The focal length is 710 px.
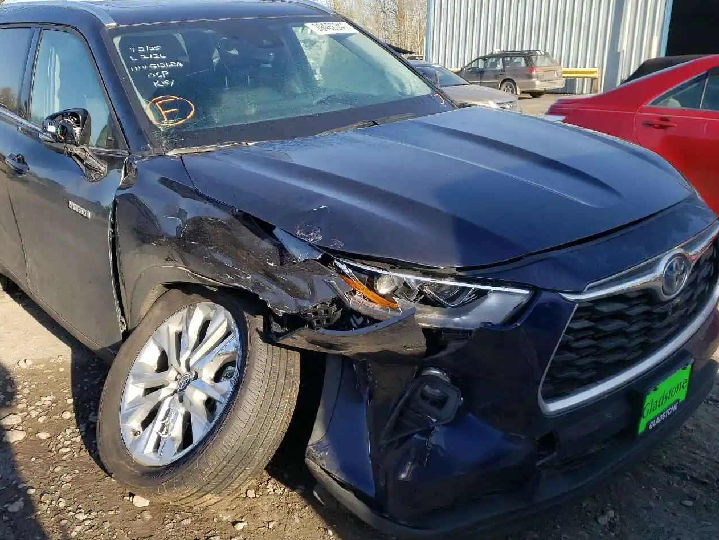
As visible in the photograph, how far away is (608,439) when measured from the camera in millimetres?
2207

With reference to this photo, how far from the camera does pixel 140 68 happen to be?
2.99 metres

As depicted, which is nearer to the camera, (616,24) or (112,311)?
(112,311)

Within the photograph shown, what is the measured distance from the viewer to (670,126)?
5.33 meters

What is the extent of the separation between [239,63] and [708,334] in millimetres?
2251

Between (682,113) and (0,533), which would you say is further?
(682,113)

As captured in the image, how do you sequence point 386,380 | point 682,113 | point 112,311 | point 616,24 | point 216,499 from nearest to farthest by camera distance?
1. point 386,380
2. point 216,499
3. point 112,311
4. point 682,113
5. point 616,24

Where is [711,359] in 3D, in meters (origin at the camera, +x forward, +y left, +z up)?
(2.73, -1.32, -0.34)

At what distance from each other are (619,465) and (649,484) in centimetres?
64

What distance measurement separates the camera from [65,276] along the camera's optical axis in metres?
3.24

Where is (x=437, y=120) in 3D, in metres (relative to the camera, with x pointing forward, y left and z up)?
(3.24, -0.36, 0.68)

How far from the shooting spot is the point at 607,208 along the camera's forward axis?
2.27m

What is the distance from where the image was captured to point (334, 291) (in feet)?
6.71

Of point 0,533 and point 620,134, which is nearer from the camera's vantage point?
point 0,533

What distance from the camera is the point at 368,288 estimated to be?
2.06m

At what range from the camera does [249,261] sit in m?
2.21

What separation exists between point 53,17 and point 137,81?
0.94 m

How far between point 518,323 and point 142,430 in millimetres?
1600

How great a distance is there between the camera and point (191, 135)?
2.82m

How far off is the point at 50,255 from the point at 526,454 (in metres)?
2.44

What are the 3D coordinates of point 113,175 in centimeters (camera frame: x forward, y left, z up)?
(277, 98, 37)

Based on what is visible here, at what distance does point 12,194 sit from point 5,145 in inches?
10.7

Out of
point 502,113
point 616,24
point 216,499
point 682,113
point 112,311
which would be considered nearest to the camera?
point 216,499
